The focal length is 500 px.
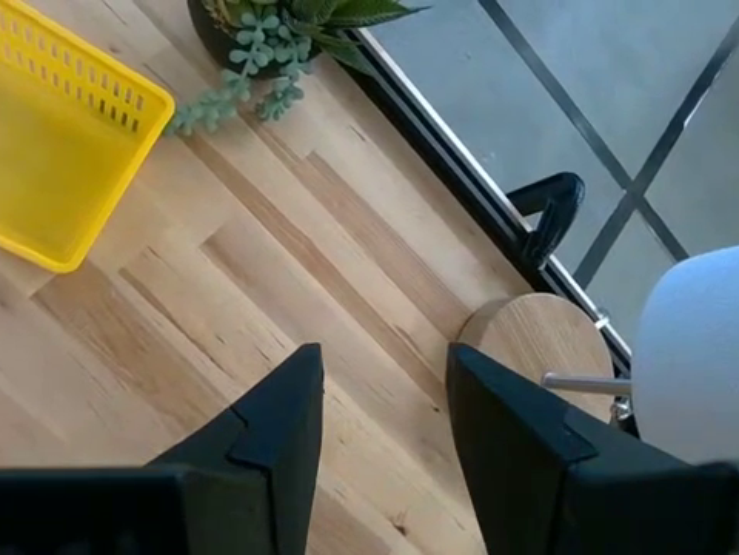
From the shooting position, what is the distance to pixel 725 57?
2703 millimetres

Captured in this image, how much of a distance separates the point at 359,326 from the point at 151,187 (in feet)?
0.57

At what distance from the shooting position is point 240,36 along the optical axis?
0.29m

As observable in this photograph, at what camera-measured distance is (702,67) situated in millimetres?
2584

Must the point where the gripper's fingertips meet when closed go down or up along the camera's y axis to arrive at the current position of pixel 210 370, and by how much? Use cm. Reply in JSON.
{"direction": "down", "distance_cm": 4.1}

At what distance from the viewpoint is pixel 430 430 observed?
0.39 meters

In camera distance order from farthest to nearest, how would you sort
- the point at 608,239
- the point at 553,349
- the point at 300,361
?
1. the point at 608,239
2. the point at 553,349
3. the point at 300,361

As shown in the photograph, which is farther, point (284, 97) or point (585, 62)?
point (585, 62)

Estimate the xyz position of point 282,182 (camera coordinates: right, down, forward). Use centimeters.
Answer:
(-6.4, -6.9, 36.1)

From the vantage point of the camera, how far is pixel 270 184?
35.6 cm

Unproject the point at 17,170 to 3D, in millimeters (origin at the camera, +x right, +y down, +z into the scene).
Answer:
(-209, -63, 281)

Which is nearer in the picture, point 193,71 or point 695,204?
point 193,71

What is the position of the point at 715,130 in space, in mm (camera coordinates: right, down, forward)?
(1691, -721, 2536)

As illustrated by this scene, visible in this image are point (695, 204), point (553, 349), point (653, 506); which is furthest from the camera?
point (695, 204)

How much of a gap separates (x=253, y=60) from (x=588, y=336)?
338 mm

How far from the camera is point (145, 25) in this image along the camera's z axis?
33.1 cm

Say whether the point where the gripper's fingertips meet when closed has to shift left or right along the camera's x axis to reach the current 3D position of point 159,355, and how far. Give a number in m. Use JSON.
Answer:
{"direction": "left", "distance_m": 0.135}

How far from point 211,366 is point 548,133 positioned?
1.93m

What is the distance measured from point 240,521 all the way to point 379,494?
0.34m

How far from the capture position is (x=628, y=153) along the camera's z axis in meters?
2.18

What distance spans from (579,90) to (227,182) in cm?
212.0

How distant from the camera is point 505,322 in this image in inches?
15.57

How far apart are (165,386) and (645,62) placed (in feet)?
8.86

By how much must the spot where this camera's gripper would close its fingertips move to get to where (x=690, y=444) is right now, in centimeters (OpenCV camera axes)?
(14.1, 5.7, 12.3)

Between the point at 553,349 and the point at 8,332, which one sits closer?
the point at 8,332

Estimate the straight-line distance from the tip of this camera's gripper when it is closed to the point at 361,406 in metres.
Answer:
0.27

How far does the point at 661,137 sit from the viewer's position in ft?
7.59
